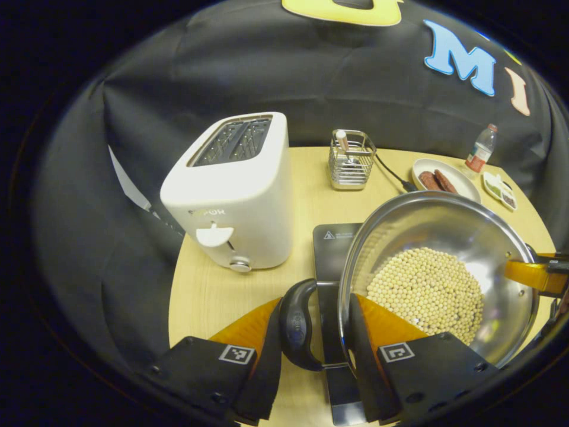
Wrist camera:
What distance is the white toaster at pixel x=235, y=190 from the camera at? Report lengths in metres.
0.151

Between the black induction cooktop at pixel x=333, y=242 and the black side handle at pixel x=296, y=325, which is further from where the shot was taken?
black induction cooktop

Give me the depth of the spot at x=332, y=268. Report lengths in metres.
0.212

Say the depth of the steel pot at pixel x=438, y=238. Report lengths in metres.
0.201

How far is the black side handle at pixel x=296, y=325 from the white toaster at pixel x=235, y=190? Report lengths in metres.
0.125

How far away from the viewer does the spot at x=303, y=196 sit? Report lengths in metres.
0.375

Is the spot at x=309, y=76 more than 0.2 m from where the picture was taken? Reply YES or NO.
YES

